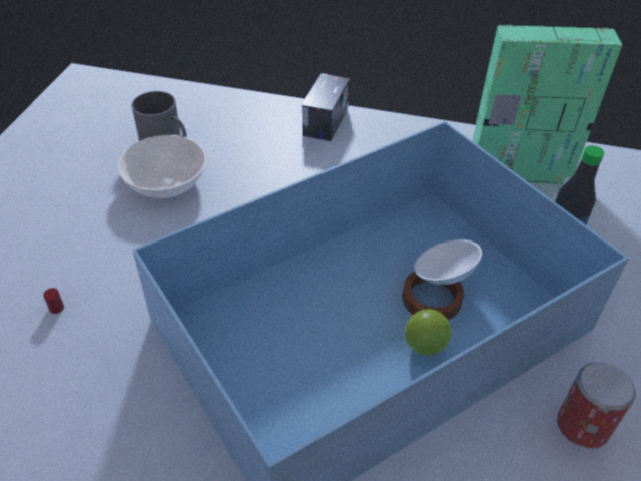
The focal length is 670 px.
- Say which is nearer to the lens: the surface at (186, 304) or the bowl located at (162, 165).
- The surface at (186, 304).
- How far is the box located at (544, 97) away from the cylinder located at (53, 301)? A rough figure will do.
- About 92 centimetres.
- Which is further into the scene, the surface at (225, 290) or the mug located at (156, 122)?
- The mug located at (156, 122).
